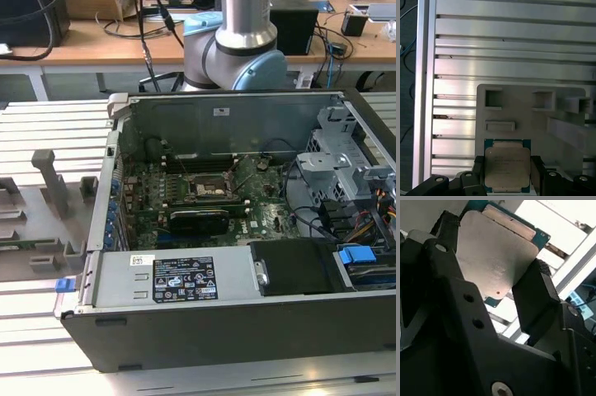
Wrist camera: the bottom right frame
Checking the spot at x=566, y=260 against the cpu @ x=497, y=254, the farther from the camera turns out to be the spot at x=566, y=260.
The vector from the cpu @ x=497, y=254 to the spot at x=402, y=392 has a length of 9.7 centimetres.
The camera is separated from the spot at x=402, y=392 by 6.4 centimetres.
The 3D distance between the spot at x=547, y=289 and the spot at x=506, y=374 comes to 7.3 centimetres.
